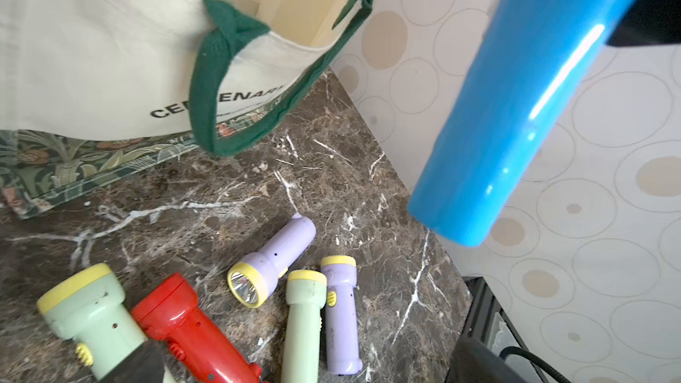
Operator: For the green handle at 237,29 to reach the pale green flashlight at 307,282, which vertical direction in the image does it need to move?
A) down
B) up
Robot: A
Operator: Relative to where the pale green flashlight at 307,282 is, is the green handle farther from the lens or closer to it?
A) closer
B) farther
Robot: A
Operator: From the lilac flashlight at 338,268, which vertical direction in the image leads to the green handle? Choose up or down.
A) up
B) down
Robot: A
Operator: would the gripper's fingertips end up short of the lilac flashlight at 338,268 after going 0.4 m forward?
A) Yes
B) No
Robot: B
